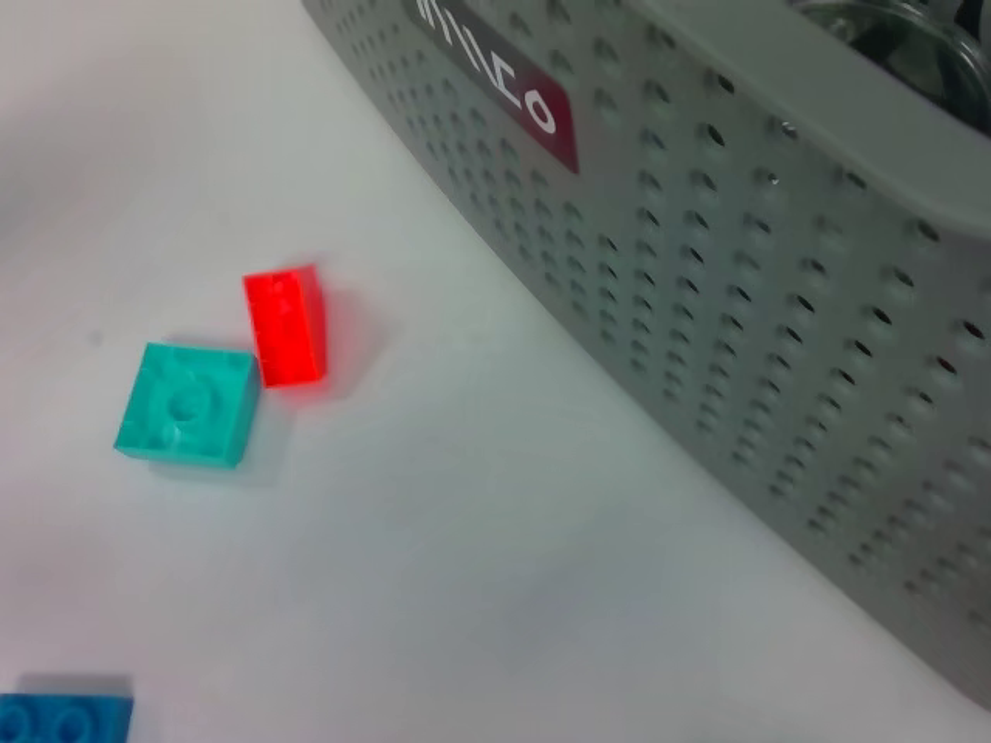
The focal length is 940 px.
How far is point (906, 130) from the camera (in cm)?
9.2
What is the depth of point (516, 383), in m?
0.257
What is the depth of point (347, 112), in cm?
30.1
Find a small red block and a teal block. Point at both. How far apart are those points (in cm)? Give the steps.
Small red block: pixel (287, 325), depth ≈ 25.3 cm
Teal block: pixel (186, 404), depth ≈ 25.4 cm
Gap across the image ≈ 3.4 cm
Depth gap = 25.4 - 25.3 = 0.1 cm
Distance = √(gap across the image² + depth gap²) = √(3.4² + 0.1²) = 3.4 cm
